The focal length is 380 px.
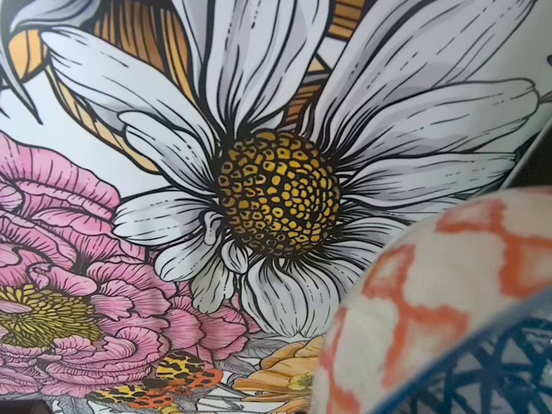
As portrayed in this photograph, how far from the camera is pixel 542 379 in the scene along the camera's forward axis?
11.5cm

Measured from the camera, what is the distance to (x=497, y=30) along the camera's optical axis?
16.9 centimetres

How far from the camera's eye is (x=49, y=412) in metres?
0.185

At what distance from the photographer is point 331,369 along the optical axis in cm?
7.8

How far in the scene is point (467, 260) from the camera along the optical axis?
64mm

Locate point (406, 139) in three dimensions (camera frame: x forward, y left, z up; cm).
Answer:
(21.0, -7.6, 3.6)

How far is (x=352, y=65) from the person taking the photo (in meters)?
0.180

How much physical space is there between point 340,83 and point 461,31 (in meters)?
0.061

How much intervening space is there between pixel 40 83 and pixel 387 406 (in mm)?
196

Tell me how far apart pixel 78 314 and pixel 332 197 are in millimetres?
227

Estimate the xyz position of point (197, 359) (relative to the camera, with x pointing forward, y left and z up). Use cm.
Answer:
(39.0, 7.6, -14.5)

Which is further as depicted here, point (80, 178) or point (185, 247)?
point (185, 247)

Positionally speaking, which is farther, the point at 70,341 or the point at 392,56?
the point at 70,341

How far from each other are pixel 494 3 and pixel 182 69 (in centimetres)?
14.5

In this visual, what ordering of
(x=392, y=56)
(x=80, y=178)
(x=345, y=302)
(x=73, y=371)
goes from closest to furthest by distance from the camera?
(x=345, y=302), (x=392, y=56), (x=80, y=178), (x=73, y=371)

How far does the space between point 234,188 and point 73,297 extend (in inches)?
6.46

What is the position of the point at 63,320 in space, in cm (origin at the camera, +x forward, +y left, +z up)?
(32.6, 16.9, -8.6)

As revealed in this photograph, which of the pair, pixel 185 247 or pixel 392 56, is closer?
pixel 392 56

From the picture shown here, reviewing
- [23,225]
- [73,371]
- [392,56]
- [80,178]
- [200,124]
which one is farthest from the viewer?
[73,371]

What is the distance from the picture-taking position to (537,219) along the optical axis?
0.064 m

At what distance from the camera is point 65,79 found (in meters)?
0.186

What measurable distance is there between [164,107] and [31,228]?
12.5 centimetres

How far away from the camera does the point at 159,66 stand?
0.181 metres
